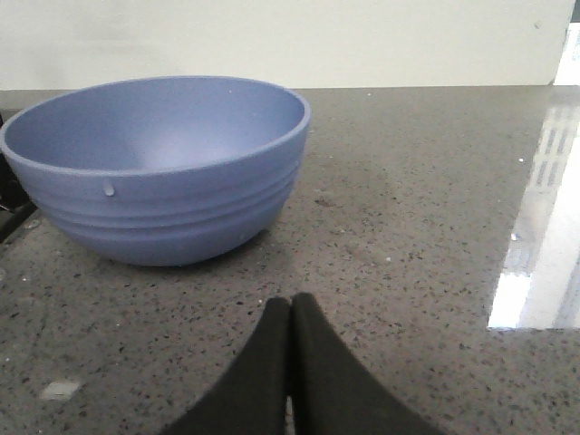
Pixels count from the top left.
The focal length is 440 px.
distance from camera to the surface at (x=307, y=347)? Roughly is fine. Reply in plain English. The surface at (x=307, y=347) is at a depth of 9 cm.
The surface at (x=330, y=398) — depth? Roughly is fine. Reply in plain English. The distance between the camera and the surface at (x=330, y=398) comes out to 7 cm.
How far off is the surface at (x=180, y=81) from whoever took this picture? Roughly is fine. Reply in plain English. Looking through the camera, the surface at (x=180, y=81) is about 28 cm away.
